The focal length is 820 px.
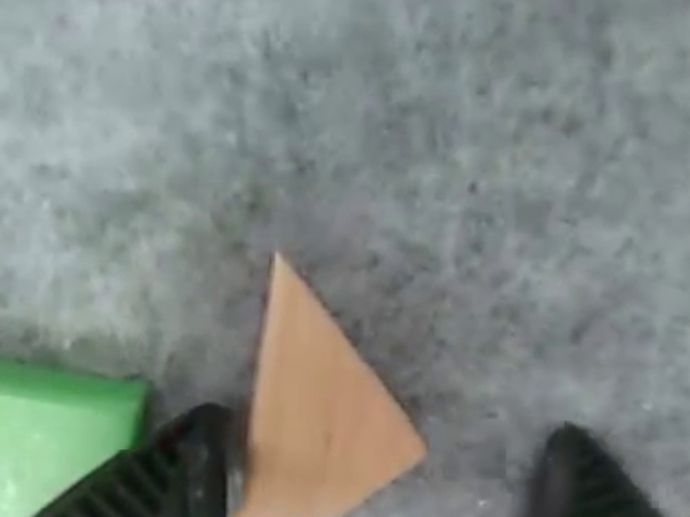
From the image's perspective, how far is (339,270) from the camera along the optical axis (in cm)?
11.9

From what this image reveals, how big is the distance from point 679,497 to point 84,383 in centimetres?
9.2

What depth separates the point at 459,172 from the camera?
0.117 meters

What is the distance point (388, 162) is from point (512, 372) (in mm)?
37

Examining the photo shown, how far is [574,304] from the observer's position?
12.2 centimetres

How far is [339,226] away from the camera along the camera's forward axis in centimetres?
11.8

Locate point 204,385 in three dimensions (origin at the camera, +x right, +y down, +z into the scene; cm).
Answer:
(-2.1, 1.9, 12.2)

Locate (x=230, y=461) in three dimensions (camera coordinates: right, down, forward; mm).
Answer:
(-17, 31, 123)

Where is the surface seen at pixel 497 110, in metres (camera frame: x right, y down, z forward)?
(0.021, -0.020, 0.115)

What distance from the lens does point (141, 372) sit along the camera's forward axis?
0.121 metres

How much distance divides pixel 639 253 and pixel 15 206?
0.293 feet

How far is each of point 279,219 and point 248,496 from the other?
0.139 ft

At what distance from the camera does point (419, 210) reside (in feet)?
0.386

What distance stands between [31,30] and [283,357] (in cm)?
5.7

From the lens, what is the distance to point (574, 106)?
0.116m

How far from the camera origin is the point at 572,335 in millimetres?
123

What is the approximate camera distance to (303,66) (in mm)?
113

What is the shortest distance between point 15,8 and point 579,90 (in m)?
0.077
